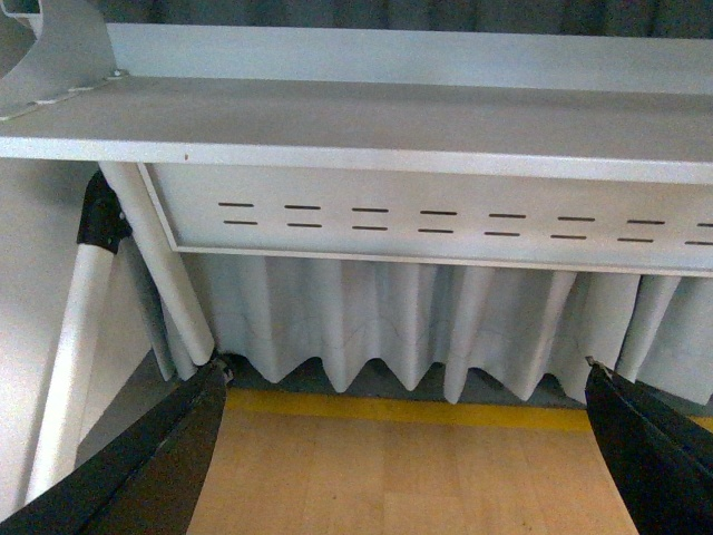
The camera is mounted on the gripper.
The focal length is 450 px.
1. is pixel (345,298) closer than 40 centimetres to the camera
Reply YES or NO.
NO
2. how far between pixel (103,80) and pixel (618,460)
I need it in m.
0.610 metres
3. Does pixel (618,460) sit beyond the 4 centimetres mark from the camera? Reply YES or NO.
YES
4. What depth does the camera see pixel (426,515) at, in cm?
64.9 centimetres
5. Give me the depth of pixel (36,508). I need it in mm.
61 millimetres
